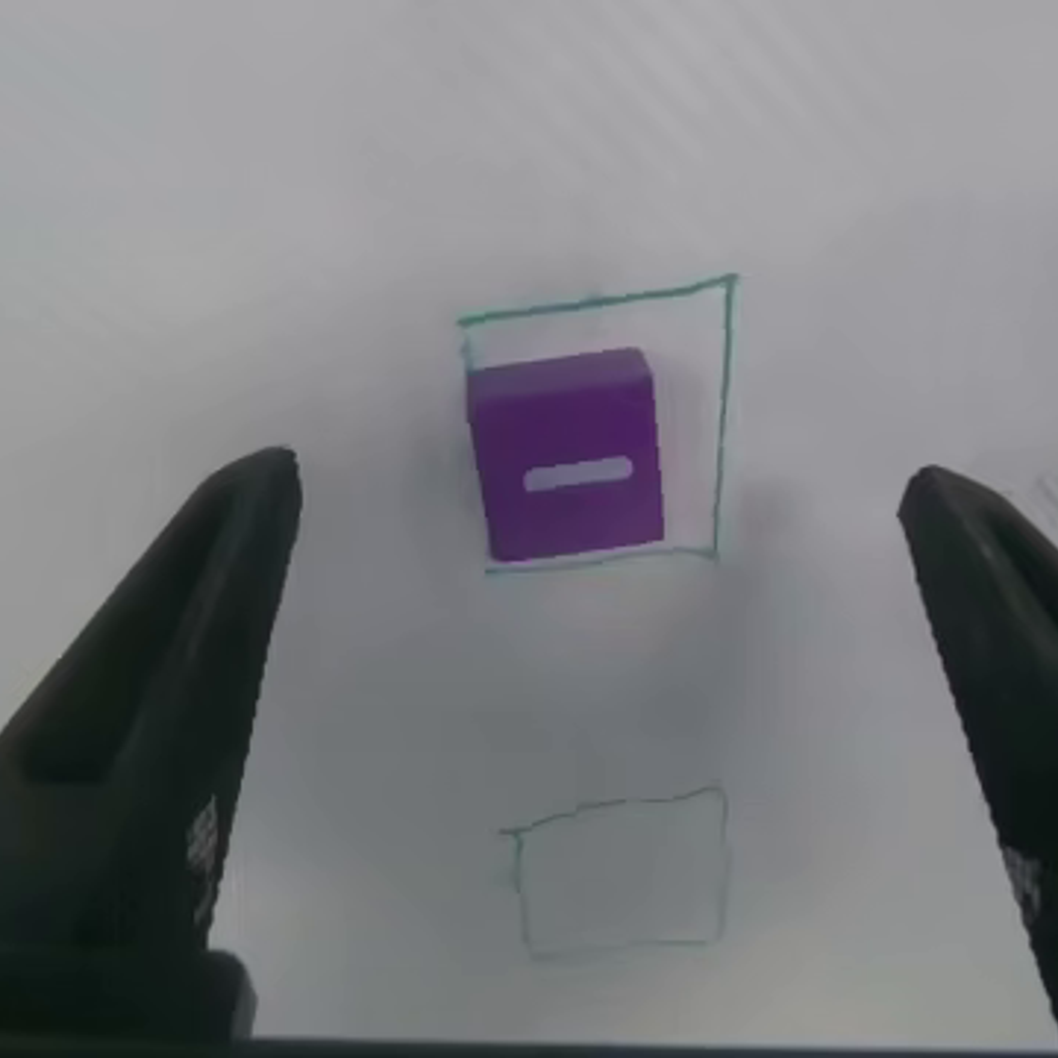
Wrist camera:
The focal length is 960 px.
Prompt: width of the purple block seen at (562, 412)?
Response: 29 millimetres

